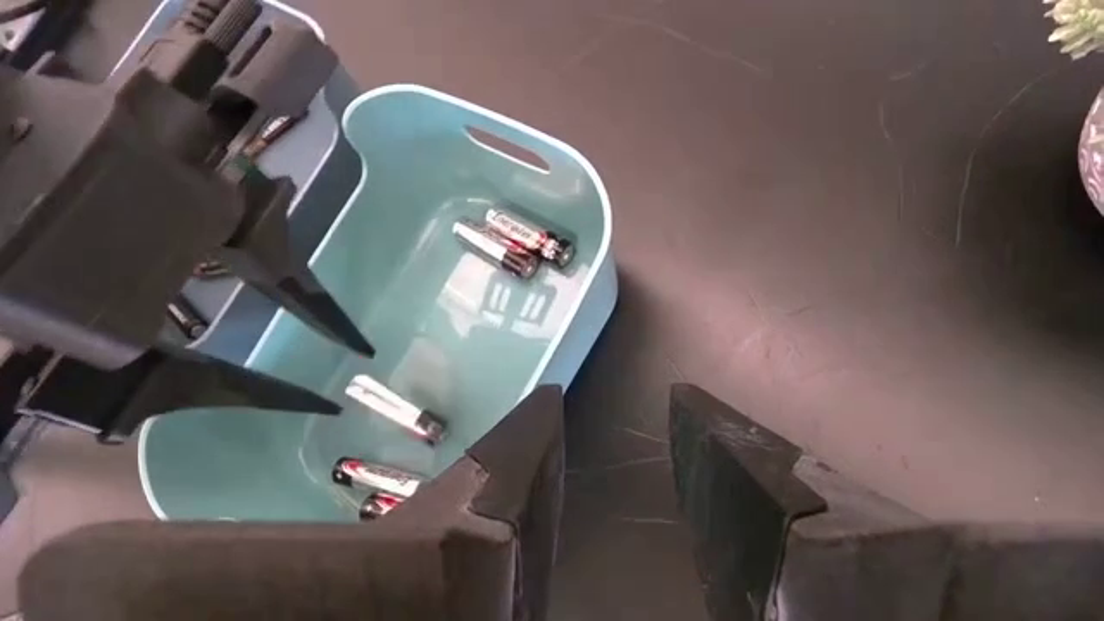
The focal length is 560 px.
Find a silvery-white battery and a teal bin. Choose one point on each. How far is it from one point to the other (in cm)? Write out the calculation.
Silvery-white battery: pixel (376, 397), depth ≈ 28.5 cm
Teal bin: pixel (480, 335), depth ≈ 28.9 cm
Difference across the image ≈ 6.1 cm
Depth difference = 28.9 - 28.5 = 0.4 cm
Distance = √(difference across the image² + depth difference²) = √(6.1² + 0.4²) = 6.1 cm
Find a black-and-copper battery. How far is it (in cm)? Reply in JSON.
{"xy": [489, 244], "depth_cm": 28.7}
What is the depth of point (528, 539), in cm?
6.8
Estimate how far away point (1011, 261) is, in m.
0.22
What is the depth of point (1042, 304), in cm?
21.7
